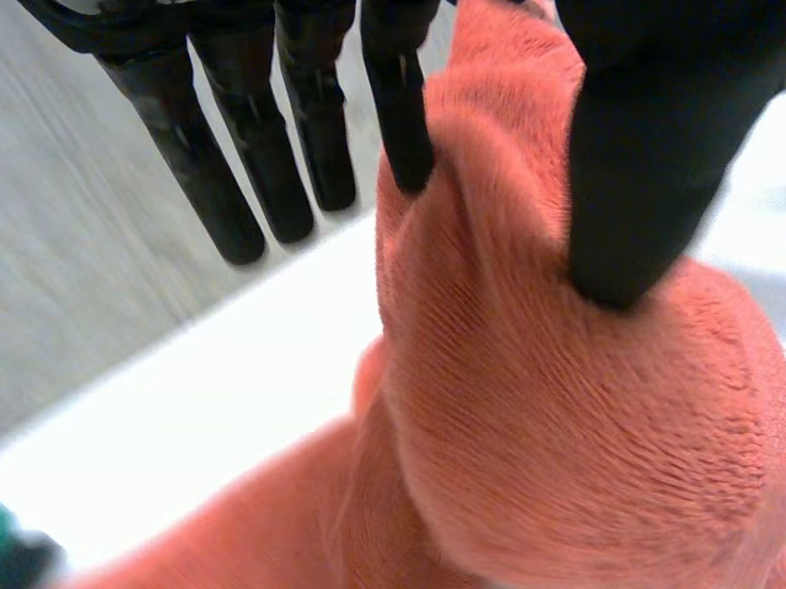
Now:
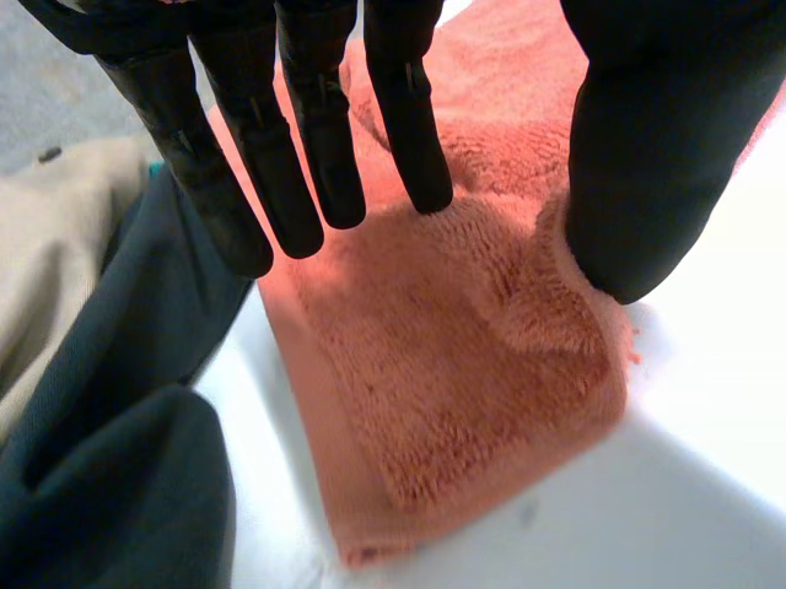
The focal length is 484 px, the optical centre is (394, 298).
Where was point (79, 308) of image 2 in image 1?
out of view
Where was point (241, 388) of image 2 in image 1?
out of view
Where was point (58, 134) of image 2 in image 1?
out of view
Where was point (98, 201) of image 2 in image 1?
out of view
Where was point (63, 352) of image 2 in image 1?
out of view
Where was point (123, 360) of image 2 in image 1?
out of view
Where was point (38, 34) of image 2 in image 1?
out of view
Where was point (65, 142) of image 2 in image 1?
out of view
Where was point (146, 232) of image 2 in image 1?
out of view
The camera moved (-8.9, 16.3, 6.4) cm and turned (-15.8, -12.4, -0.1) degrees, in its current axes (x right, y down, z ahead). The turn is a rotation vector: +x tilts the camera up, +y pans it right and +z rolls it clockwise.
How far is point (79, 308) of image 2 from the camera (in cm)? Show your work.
In image 1: out of view, so can't triangulate
Estimated depth ≈ 16.0 cm
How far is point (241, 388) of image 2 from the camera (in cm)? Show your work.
In image 1: out of view, so can't triangulate
Estimated depth ≈ 17.0 cm
